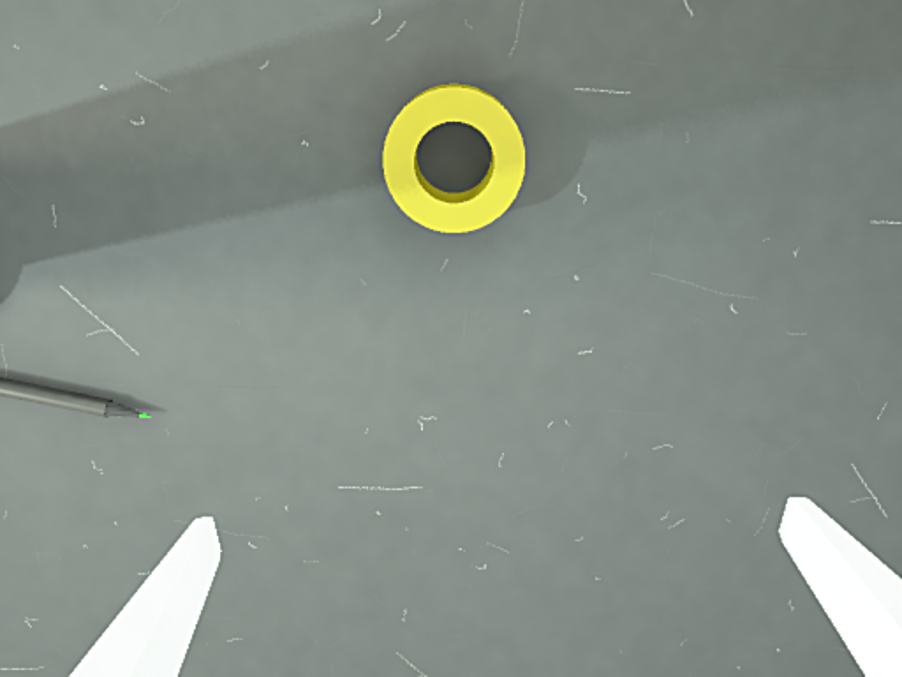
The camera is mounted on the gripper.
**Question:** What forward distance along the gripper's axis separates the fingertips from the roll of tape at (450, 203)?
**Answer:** 164 mm.

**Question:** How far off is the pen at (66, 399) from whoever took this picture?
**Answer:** 312 mm.

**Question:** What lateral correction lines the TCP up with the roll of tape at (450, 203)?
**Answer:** 6 mm to the left.

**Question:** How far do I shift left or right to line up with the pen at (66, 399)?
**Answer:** 196 mm to the left.

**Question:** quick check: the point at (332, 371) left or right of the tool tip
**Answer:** Left.

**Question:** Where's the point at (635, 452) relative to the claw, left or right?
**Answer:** Right.

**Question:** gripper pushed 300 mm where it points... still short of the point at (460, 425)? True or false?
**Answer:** False.

